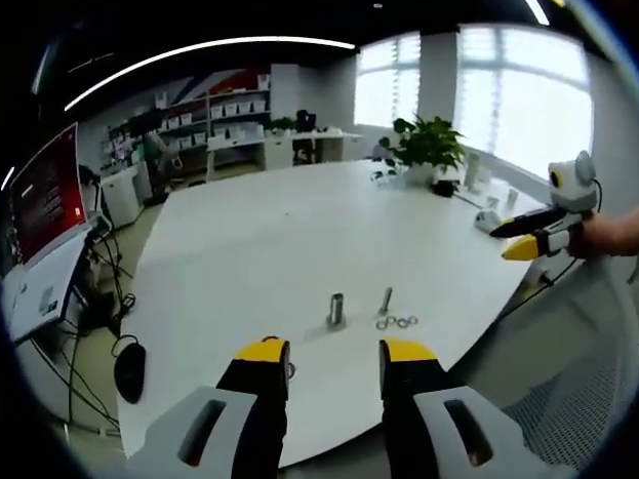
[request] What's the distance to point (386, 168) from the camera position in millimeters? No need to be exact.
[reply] Approx. 1238 millimetres
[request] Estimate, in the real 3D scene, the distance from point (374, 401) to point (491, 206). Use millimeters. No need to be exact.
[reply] Approx. 1034 millimetres
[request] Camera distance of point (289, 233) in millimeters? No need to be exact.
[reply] Approx. 584 millimetres
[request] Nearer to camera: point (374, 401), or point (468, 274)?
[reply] Point (374, 401)
